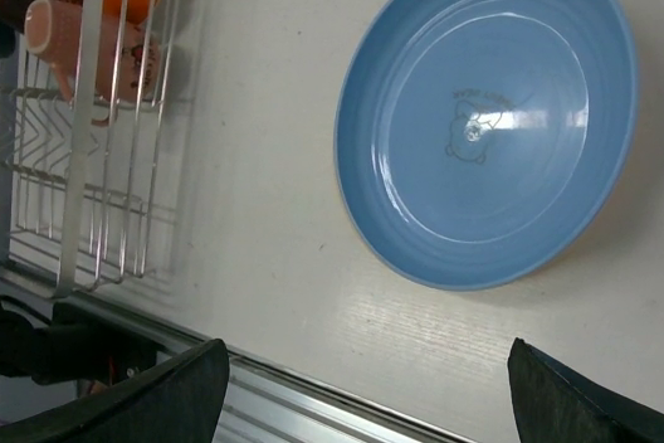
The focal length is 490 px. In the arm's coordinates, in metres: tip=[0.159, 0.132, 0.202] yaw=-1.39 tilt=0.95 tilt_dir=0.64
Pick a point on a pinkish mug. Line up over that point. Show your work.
Pinkish mug: pixel (53, 23)
Going straight down, the gripper lands at: (541, 306)
Offset right in the image ≈ -0.351 m
Offset up in the image ≈ 0.220 m
Image right, in the arm's axes = (cos(yaw), sin(yaw)) = (cos(-1.39), sin(-1.39)) = (0.180, -0.984)
Image up, in the arm's axes = (-sin(yaw), cos(yaw)) = (0.984, 0.180)
Move = offset right * image right + offset up * image up = -0.351 * (0.180, -0.984) + 0.220 * (0.984, 0.180) = (0.153, 0.385) m
New position = tip + move = (0.159, 0.132) + (0.153, 0.385) = (0.312, 0.517) m
Length of the move = sqrt(0.153^2 + 0.385^2) = 0.414 m
Lined up already (within 0.02 m)? 0.414 >= 0.02, so no
